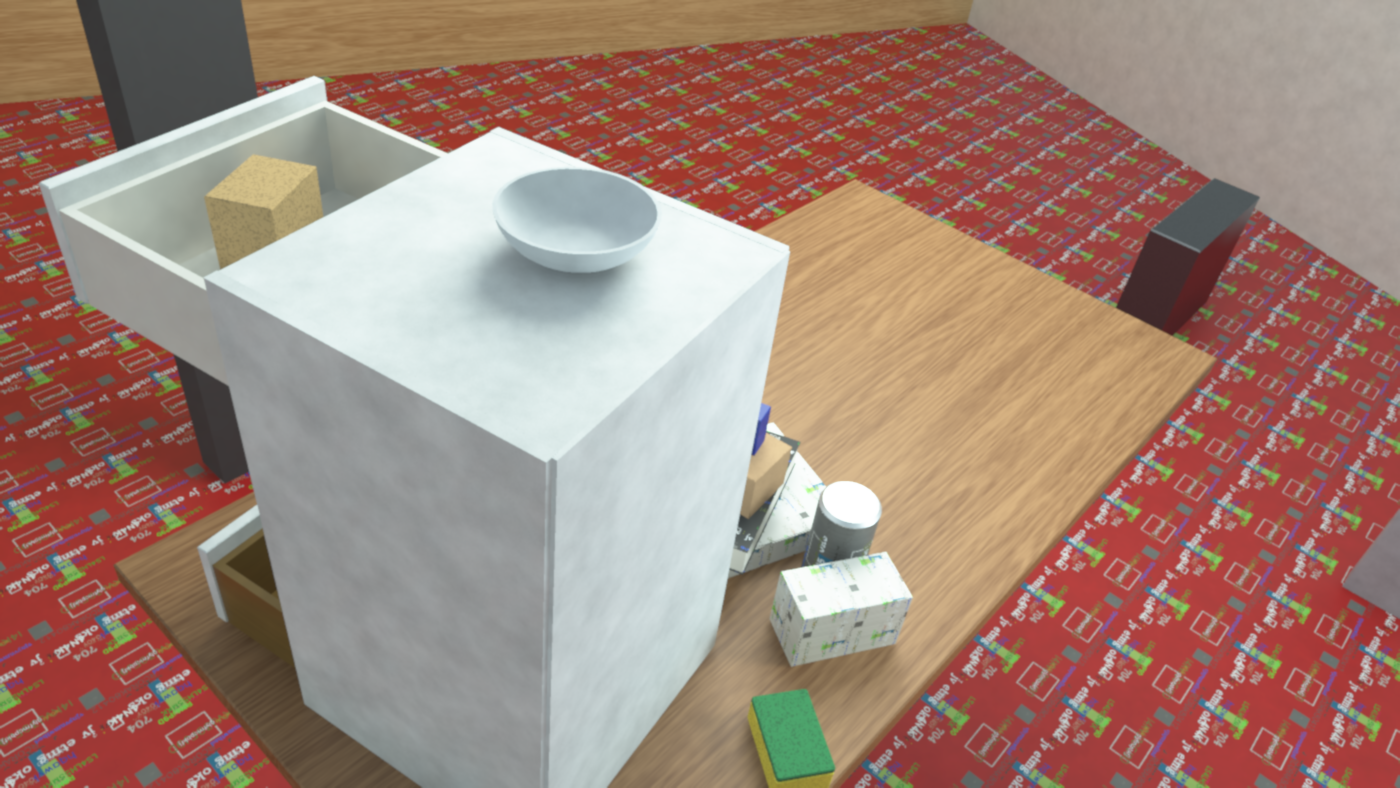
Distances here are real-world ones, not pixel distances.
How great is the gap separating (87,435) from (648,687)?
204.0cm

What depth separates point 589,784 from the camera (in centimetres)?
89.6

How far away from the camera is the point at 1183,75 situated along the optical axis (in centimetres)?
412.2

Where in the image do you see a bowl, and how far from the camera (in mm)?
(576, 218), 764 mm

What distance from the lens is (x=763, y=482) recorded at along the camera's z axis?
3.628 feet

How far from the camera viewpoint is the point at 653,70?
4328 mm

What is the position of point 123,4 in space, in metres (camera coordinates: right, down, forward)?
(-0.929, -0.628, 1.688)

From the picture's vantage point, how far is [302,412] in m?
0.69

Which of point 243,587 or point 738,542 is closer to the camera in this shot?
point 243,587

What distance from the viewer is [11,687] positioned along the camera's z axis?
1928mm

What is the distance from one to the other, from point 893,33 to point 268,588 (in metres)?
4.54

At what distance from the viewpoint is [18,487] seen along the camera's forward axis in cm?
228.8

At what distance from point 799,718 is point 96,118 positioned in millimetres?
3551

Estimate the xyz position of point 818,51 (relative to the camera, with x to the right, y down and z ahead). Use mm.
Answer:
(529, -1529, 4676)

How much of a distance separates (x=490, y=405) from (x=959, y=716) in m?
1.75

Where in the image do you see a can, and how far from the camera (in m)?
(842,524), 1.064 m

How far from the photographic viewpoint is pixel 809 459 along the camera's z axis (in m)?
1.31

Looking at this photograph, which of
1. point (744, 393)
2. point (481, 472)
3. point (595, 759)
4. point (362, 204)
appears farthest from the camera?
point (595, 759)

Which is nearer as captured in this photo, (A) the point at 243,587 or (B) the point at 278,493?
(B) the point at 278,493
